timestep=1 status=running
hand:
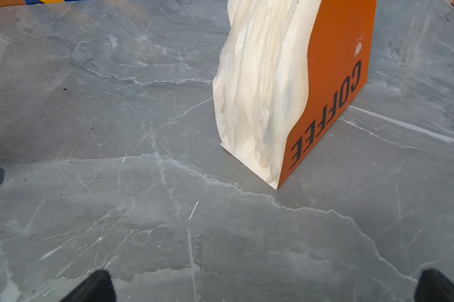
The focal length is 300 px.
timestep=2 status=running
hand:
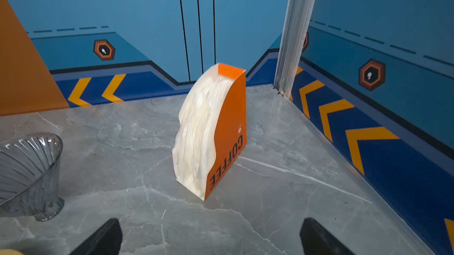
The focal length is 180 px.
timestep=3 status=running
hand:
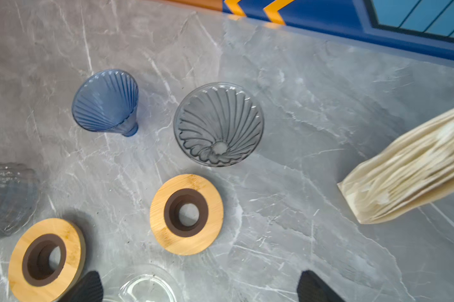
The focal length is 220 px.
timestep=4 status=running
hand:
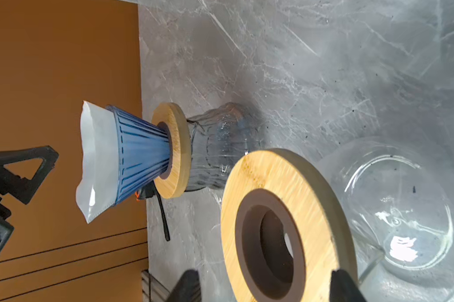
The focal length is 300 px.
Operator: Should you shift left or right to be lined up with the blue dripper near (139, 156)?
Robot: left
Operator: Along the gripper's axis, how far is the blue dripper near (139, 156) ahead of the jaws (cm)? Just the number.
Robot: 17.3
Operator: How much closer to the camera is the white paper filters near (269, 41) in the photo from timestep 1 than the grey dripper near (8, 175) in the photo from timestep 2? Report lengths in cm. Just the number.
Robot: 5.2
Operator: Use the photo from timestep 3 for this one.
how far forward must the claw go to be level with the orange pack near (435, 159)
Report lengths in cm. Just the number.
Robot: 12.4
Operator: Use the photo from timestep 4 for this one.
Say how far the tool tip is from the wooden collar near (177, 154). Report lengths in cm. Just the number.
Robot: 22.4
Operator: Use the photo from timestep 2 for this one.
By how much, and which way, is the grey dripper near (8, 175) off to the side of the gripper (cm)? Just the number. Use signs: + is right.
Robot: -25.4
